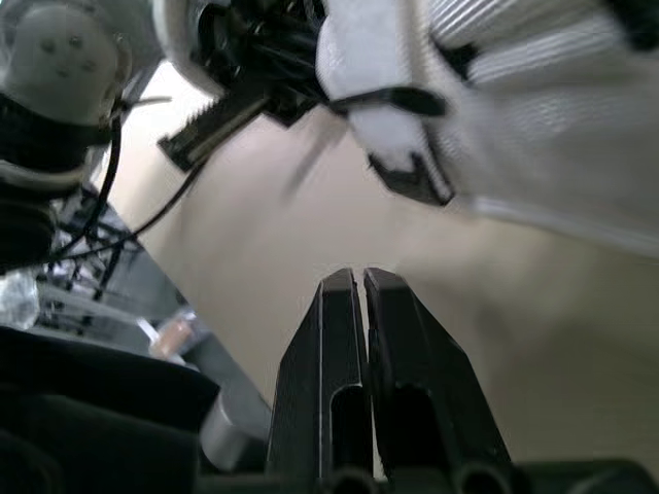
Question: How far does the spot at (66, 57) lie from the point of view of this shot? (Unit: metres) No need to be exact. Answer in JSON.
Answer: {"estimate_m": 0.18}

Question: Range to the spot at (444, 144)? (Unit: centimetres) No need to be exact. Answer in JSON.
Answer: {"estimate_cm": 10}

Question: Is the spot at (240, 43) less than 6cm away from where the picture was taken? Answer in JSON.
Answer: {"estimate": false}

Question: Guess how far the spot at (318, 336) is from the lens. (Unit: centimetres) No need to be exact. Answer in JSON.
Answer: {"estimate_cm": 7}

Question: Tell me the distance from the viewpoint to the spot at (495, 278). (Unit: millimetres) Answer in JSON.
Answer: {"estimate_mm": 107}

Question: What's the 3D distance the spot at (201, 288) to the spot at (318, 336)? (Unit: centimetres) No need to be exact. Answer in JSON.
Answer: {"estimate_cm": 16}

